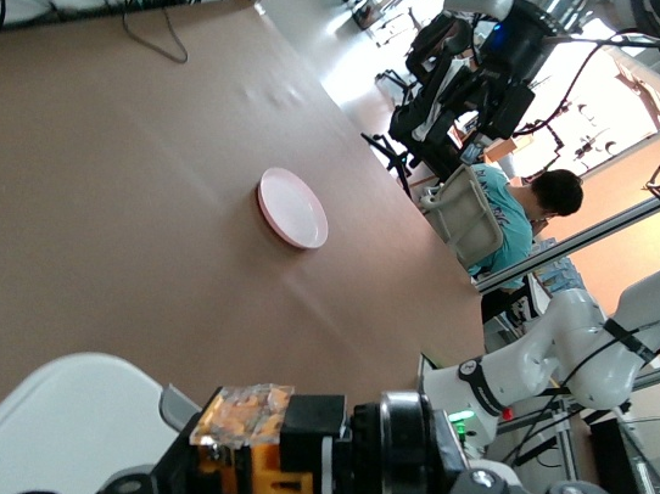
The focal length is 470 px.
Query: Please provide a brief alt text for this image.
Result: Pink plate on a brown table in a robotics workspace
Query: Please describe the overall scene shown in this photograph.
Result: The photograph shows a tilted view of a brown tabletop with a single pale pink plate on it, and part of a gripper is visible at the bottom edge. A white robotic arm stands at the right, with further black equipment above it. In the background, a person with dark hair and a teal shirt is seated on a chair.
Query: What distance is pixel 197,11 from the camera at, in centimeters? Roughly is fine.
Result: 114 cm
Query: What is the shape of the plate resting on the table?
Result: The plate is round.
Query: Tell me which of pixel 305,329 and the pink plate at 292,207 is more distant from the lens.
Result: the pink plate at 292,207
Query: Work out how far pixel 323,449 is from the pink plate at 292,207. (in centimeters) Roughly is fine.
Result: 90 cm
